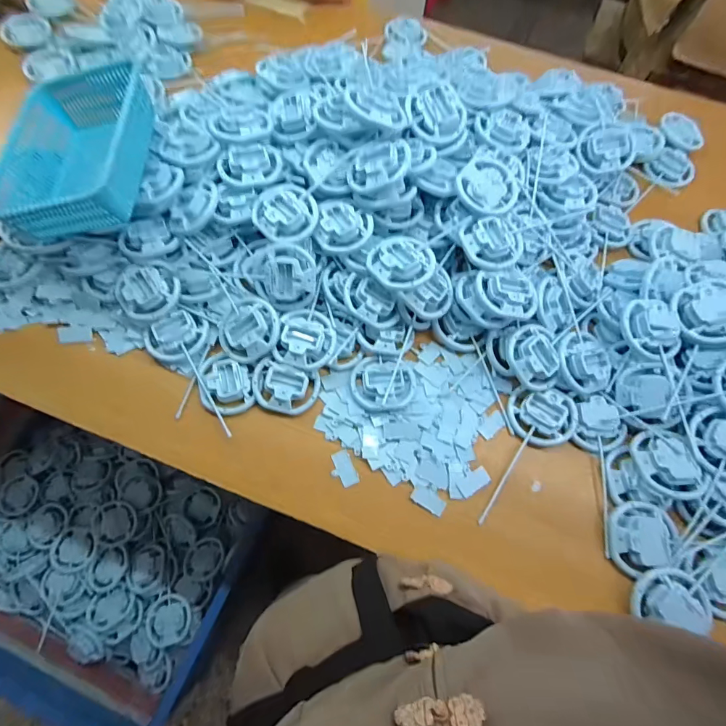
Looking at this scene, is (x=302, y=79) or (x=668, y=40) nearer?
(x=302, y=79)

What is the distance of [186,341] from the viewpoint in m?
0.658

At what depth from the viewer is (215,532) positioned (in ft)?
3.453

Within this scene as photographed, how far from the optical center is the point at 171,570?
3.272 feet

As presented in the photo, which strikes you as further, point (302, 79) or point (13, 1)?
point (13, 1)

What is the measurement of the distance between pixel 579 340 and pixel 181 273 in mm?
674

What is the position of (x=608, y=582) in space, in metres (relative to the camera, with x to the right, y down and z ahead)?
(0.349, 0.314, 0.594)

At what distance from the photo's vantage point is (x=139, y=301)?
0.640 metres

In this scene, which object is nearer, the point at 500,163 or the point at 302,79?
the point at 500,163

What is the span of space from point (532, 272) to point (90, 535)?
1170mm

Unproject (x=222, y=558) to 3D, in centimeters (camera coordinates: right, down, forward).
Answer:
(-34.9, 48.2, 99.0)

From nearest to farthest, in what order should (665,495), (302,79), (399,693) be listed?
(399,693), (665,495), (302,79)

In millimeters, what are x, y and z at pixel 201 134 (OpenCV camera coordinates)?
(-273, -384, 679)

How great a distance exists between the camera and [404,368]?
2.227 ft

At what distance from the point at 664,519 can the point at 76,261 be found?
1.029 m

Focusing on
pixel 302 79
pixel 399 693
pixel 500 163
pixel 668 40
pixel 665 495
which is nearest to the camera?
pixel 399 693

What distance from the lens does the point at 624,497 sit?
25.52 inches

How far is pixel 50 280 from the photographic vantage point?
0.685 m

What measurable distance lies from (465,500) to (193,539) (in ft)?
2.480

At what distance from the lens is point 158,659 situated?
937mm

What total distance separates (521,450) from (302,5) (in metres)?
1.219

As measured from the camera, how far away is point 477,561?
1.950ft

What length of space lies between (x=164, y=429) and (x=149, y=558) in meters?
0.555
